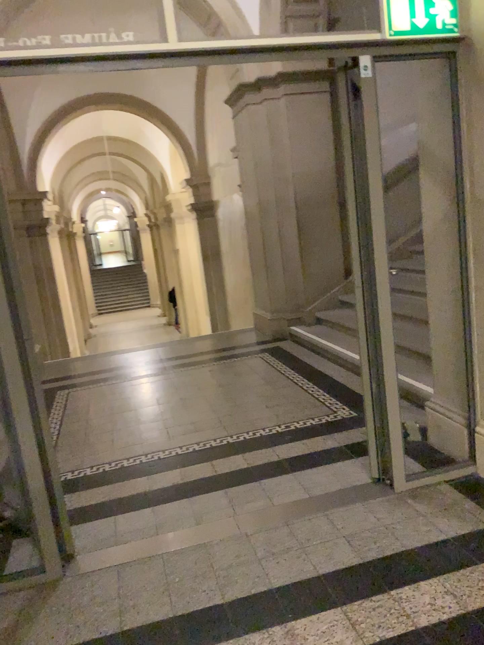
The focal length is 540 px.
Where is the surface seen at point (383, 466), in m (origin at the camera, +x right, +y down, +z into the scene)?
(0.75, 0.80, 2.83)

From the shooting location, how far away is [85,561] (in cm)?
247

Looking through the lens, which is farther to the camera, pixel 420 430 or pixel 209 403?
pixel 209 403

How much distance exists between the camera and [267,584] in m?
2.13

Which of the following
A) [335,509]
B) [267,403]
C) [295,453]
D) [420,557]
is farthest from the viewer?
[267,403]

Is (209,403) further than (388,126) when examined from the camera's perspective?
Yes

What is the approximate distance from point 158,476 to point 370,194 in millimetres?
2018

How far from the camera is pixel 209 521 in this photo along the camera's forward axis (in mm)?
2670

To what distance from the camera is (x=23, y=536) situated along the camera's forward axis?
2.49 meters

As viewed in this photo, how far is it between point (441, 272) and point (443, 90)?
915 mm

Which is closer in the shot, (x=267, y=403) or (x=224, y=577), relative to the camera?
(x=224, y=577)

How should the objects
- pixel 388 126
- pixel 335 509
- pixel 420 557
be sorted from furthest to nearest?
pixel 388 126
pixel 335 509
pixel 420 557

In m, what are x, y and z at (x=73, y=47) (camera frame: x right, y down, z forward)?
(-0.66, -1.05, 2.10)

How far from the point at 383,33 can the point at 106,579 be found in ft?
8.85

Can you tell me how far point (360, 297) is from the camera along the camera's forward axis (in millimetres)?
2693

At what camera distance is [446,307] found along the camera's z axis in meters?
2.93

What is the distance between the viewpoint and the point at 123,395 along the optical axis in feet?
16.0

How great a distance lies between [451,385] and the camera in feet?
9.81

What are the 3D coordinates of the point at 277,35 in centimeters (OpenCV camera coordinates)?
(16, -120, 230)

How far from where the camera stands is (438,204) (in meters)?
2.80

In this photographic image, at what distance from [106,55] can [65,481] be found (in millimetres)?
2403

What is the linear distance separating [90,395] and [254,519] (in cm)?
275

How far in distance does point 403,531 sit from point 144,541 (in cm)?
121
